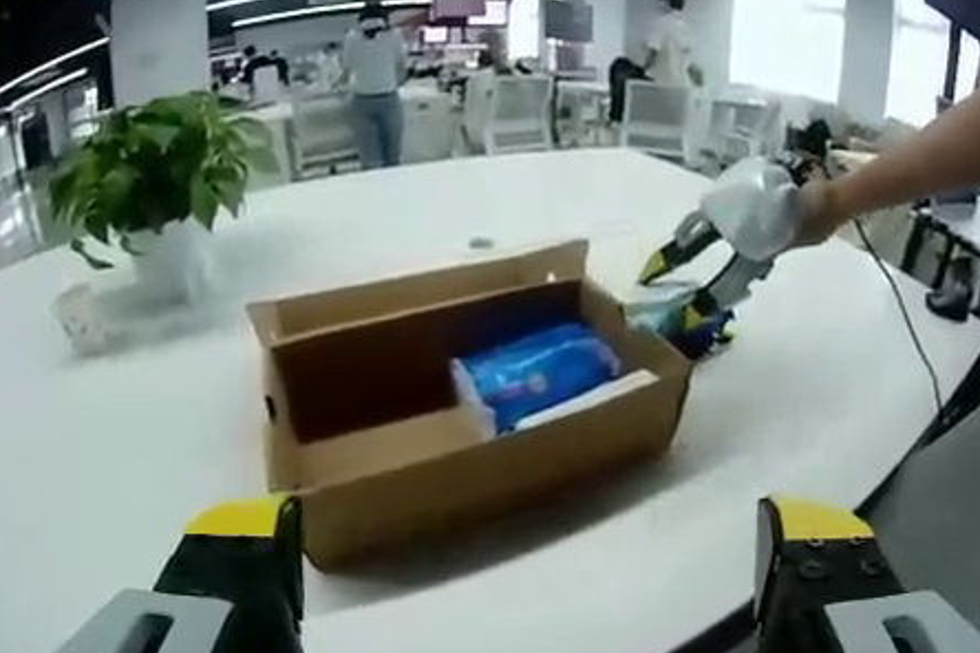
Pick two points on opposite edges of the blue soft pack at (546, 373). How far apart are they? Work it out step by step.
Physical size ≈ 12.7 cm
Edges: (468, 401), (612, 351)
Apparent size = √((612 − 468)² + (401 − 351)²) = 152 px
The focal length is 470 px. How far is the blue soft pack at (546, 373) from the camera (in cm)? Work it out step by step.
Depth = focal length × physical size / apparent size = 470 × 12.7 / 152 = 39.3 cm
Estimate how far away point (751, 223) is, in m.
0.320
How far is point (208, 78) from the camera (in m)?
4.463
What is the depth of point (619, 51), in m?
6.147
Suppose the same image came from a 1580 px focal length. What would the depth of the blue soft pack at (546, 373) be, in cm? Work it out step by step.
Depth = focal length × physical size / apparent size = 1580 × 12.7 / 152 = 132.0 cm
